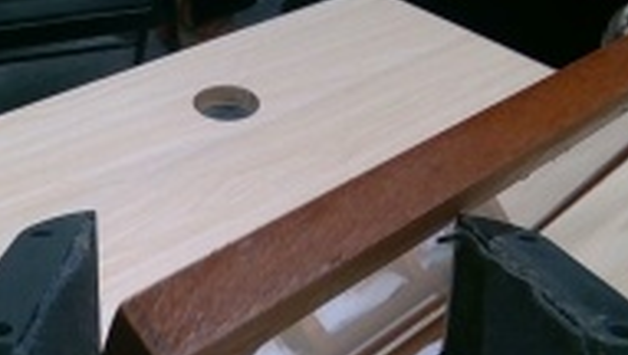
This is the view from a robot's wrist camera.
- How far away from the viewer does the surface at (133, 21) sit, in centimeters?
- It's about 116.4cm away.
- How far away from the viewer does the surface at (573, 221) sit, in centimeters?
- It's about 46.8cm away.
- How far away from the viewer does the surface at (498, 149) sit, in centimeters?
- It's about 10.2cm away.
